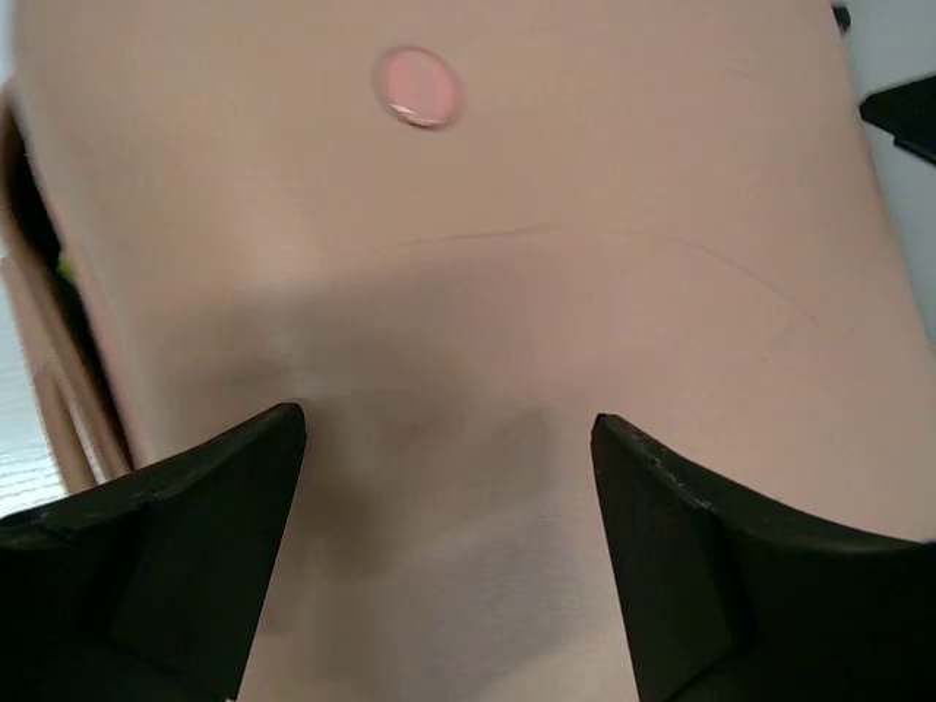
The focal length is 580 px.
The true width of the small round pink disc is 2.7 cm.
